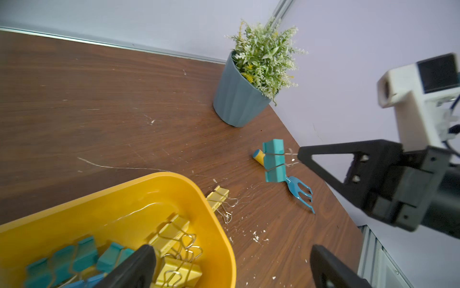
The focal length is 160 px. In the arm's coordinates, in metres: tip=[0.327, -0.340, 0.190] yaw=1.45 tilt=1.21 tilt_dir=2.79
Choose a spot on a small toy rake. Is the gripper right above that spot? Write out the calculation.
Small toy rake: at (300, 191)
Where the gripper would land: (168, 273)
Error right in the picture: about 0.298 m
Error up in the picture: about 0.177 m
Picture right, in the arm's axes = (cos(yaw), sin(yaw)) = (cos(1.45), sin(1.45)) = (0.121, 0.993)
Picture up, in the arm's axes = (-sin(yaw), cos(yaw)) = (-0.993, 0.121)
Move = error right * picture right + error up * picture up = 0.298 * (0.121, 0.993) + 0.177 * (-0.993, 0.121) = (-0.140, 0.317) m
New position = tip + move = (0.327, -0.340) + (-0.140, 0.317) = (0.187, -0.023) m
Length of the move = sqrt((-0.140)^2 + 0.317^2) = 0.347 m
Lined up (within 0.02 m)? 0.347 >= 0.02, so no
